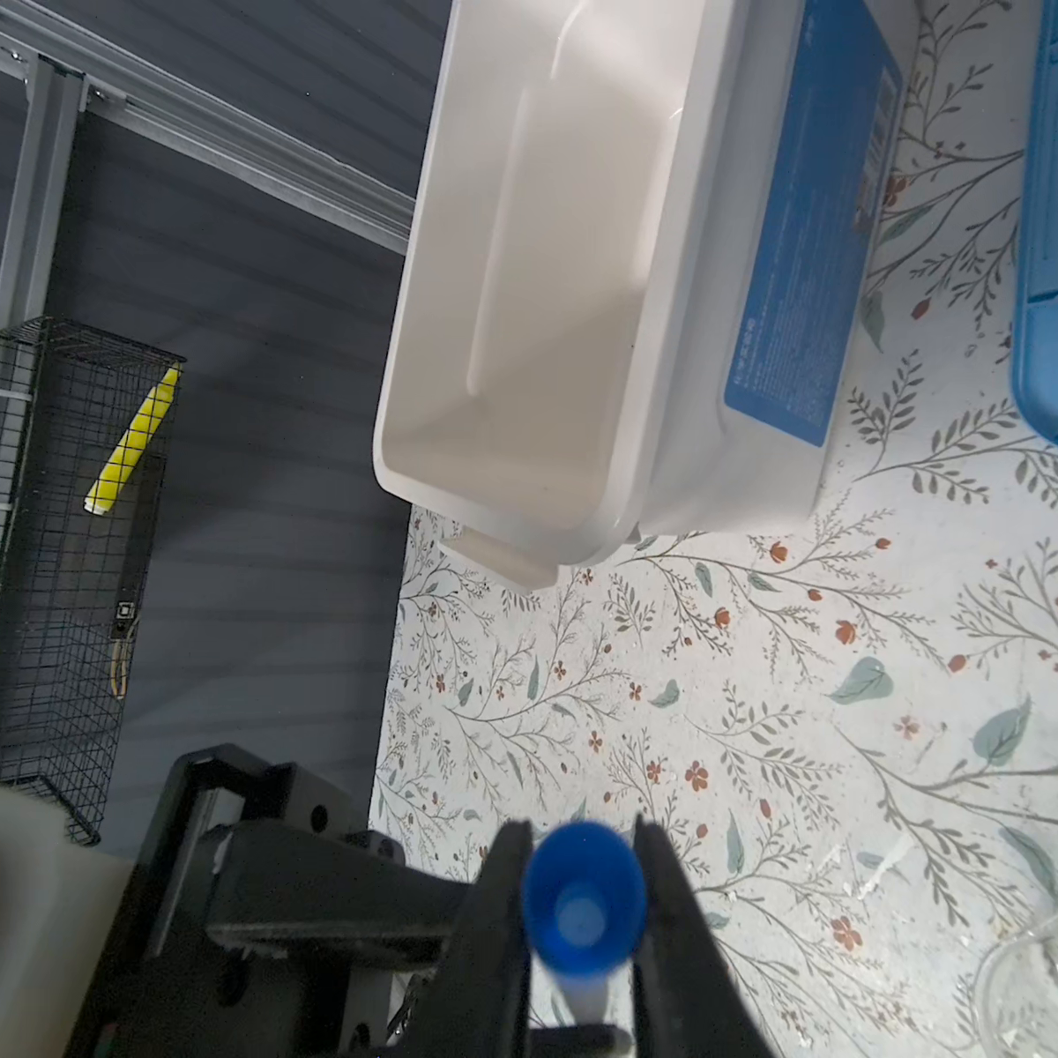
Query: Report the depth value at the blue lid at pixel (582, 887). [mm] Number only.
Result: 73
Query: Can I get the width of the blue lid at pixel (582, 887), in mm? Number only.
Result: 15
